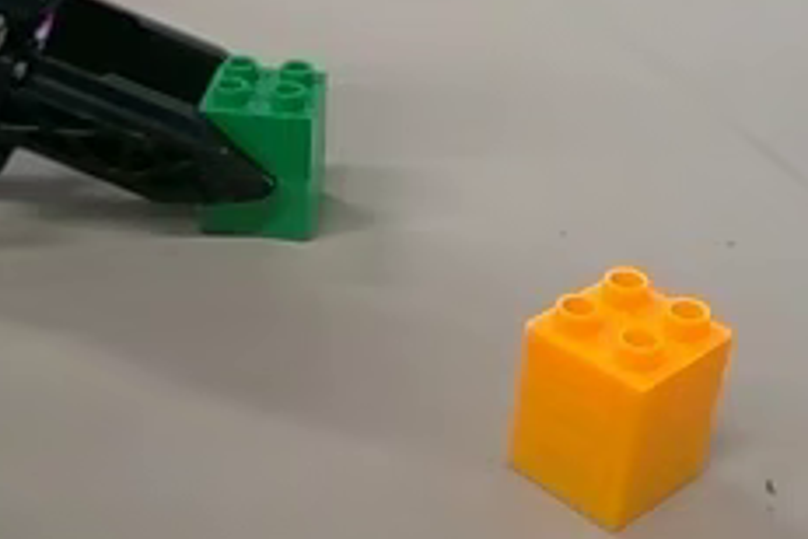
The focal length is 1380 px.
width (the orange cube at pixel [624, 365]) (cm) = 4
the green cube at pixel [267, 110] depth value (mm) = 369
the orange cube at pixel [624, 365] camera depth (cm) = 28
